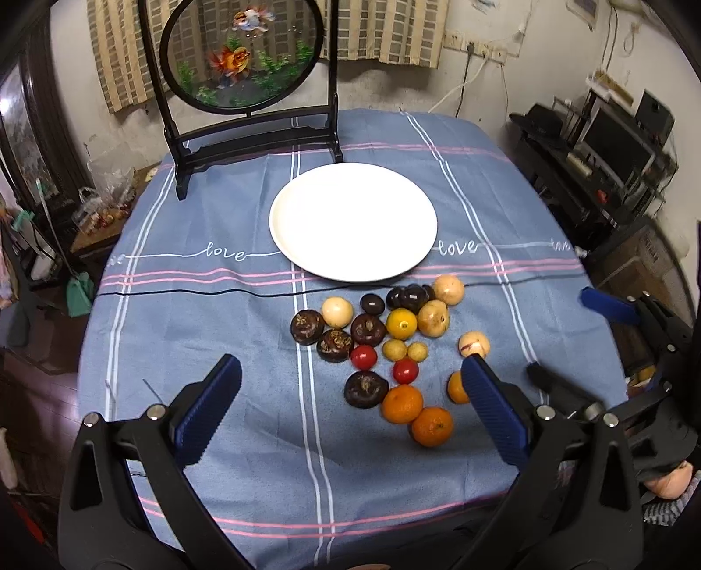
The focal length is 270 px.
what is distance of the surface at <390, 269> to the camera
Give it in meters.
Estimated at 0.374 meters.
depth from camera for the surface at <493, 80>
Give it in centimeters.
The depth is 90.3 centimeters.
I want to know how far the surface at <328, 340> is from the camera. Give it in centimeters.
That's 30.7 centimeters.
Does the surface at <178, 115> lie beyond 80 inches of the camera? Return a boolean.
False
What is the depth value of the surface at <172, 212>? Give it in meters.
It's roughly 0.434 meters from the lens.
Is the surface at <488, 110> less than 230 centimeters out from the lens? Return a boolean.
True
